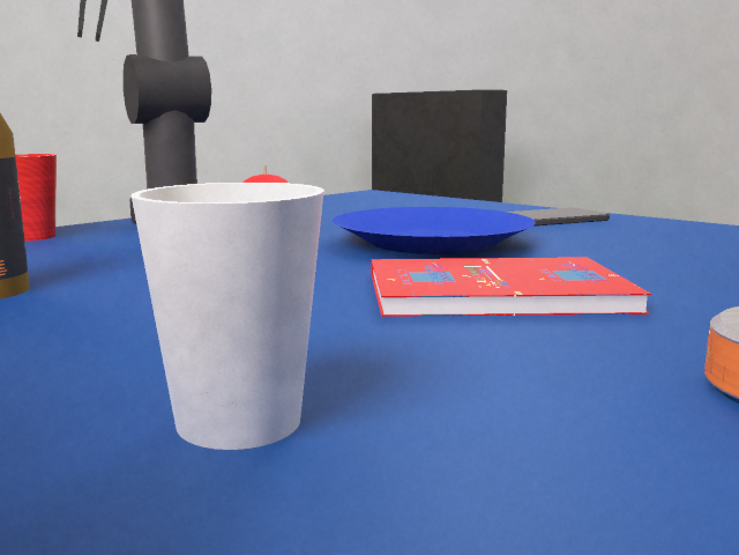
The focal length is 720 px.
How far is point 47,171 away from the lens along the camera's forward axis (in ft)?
2.555

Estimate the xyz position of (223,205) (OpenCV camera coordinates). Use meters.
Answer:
(-0.054, -0.027, 0.264)

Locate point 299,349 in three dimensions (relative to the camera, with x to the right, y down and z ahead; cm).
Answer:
(-3.0, 3.1, 30.5)

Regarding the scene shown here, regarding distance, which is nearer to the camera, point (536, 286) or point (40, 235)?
point (536, 286)

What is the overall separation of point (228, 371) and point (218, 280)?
3.9 centimetres

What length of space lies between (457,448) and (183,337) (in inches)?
4.86

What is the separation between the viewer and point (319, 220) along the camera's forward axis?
0.301m

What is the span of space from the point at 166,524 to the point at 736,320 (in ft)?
0.941

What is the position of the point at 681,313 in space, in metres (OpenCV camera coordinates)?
(0.214, 0.025, 0.507)

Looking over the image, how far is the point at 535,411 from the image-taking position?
1.125 ft

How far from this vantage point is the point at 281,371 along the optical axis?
298 millimetres

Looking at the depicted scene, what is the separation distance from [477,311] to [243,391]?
246 mm

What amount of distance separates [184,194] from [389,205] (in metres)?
0.761

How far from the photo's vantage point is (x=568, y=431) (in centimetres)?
32.1

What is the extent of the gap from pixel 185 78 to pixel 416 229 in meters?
0.336

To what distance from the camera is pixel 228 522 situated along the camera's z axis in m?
0.246

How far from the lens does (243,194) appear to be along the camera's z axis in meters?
0.340

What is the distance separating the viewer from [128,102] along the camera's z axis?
882 millimetres

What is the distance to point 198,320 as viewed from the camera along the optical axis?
0.920 feet
